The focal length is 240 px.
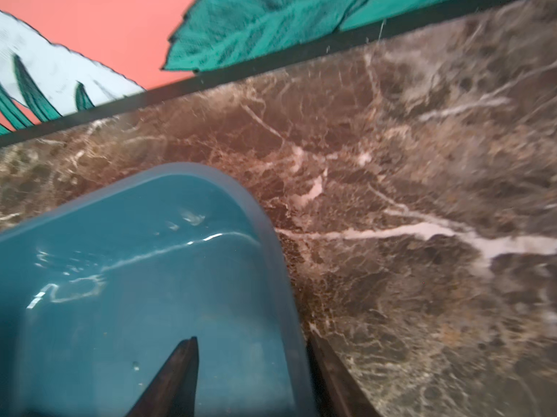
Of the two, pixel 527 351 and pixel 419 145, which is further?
pixel 419 145

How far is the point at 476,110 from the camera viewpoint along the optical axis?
16.8cm

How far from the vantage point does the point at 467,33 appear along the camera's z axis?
183 millimetres

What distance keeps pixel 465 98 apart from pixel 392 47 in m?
0.06

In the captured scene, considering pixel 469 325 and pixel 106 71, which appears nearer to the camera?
pixel 469 325

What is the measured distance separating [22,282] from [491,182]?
312 mm

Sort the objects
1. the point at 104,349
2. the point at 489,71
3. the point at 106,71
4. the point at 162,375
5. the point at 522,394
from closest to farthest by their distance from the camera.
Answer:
the point at 162,375
the point at 522,394
the point at 104,349
the point at 489,71
the point at 106,71

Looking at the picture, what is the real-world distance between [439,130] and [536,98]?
51mm

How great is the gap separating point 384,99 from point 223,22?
0.472ft

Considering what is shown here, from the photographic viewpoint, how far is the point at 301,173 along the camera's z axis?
175 millimetres

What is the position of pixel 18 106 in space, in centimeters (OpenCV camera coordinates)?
(-29.6, -10.9, 24.3)

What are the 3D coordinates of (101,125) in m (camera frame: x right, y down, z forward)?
(-0.173, -0.076, 0.218)

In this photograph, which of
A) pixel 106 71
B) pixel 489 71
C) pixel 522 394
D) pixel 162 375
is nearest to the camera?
pixel 162 375

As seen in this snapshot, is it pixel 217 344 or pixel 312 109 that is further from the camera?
pixel 312 109

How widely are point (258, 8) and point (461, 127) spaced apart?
169 millimetres

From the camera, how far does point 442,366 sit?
13.6cm

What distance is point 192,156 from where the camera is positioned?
193 mm

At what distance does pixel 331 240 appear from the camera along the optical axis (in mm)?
160

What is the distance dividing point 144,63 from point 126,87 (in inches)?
1.57

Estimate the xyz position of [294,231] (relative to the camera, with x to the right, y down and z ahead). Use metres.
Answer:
(0.009, 0.015, 0.165)

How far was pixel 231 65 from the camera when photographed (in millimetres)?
235

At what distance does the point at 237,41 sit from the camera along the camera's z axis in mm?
220

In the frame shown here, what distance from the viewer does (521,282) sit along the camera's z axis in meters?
0.14
